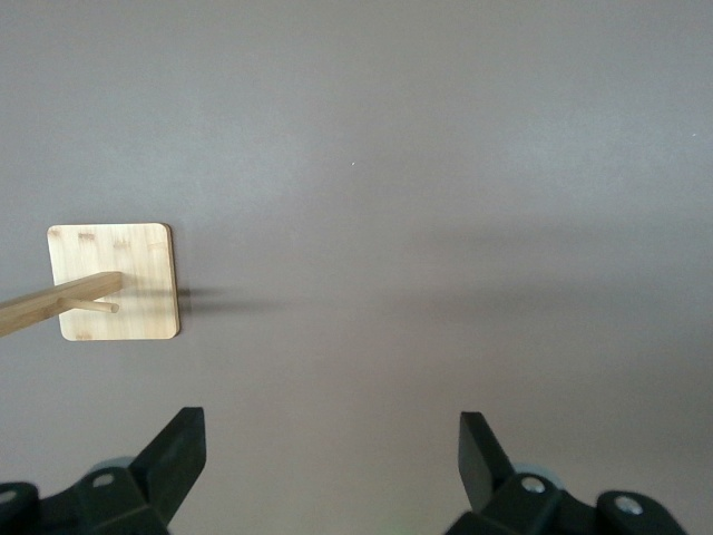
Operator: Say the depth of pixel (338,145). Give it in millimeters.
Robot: 566
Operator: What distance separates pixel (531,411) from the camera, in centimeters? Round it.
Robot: 63
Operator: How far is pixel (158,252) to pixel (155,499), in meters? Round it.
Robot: 0.51
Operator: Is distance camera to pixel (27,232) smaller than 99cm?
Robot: yes
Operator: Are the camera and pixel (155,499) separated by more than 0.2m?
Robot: no
